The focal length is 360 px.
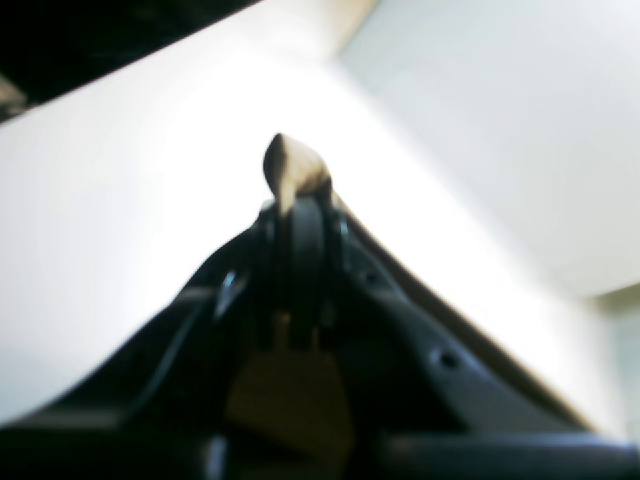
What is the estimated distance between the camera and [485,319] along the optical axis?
625 mm

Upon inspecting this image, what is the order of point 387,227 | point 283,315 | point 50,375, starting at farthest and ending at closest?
point 387,227, point 50,375, point 283,315

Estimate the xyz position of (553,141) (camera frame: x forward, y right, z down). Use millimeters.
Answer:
(654, 398, -168)

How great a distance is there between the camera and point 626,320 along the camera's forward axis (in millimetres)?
847

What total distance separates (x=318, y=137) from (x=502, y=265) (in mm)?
459

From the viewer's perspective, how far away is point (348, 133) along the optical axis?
634 millimetres

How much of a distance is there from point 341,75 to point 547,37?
32.7 cm

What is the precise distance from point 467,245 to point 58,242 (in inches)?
25.28

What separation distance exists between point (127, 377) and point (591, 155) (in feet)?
2.575

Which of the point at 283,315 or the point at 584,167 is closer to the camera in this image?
the point at 283,315

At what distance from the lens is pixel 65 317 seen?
0.851 ft

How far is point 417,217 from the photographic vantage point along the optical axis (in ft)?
2.089

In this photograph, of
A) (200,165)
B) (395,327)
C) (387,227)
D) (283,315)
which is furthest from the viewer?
(387,227)

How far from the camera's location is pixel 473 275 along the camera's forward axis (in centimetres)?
66.4

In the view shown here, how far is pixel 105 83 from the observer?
1.266 feet

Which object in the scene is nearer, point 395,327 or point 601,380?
point 395,327

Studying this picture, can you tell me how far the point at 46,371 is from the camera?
237 mm

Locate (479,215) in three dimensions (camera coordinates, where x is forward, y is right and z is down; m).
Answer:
(0.774, 0.324, -0.050)

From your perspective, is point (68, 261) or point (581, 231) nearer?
point (68, 261)

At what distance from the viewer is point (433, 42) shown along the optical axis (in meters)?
0.619

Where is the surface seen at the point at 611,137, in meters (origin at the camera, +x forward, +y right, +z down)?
(0.624, 0.470, -0.166)

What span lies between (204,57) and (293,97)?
15.0 cm

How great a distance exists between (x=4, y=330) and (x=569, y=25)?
76.4cm
